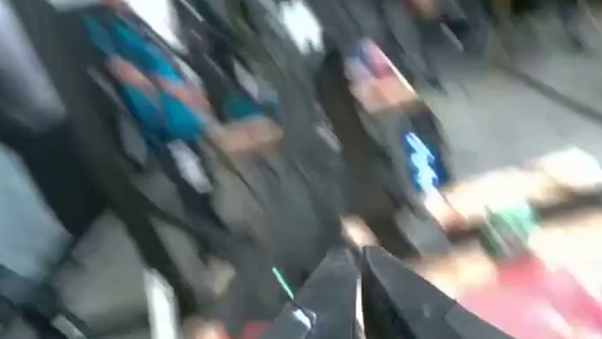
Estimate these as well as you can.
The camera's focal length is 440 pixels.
Prompt: Tell me the distance from the viewpoint to the spot at pixel (488, 164).
Response: About 8.8 feet

Prompt: Estimate the camera's range to the spot at pixel (445, 283).
Response: About 2.1 feet

Prompt: Not the pixel distance, the real one: how far is the spot at pixel (564, 121) from the spot at pixel (548, 30)?
Response: About 5.4 feet

Prompt: Would you say the spot at pixel (564, 121) or the spot at pixel (57, 33) is farther from the camera?
Response: The spot at pixel (564, 121)

Prompt: How far back from the lens is the spot at pixel (548, 30)?
Response: About 13.3 feet

Prompt: Along the viewing direction, how far away is the spot at pixel (421, 210)?
Response: About 2.7 feet

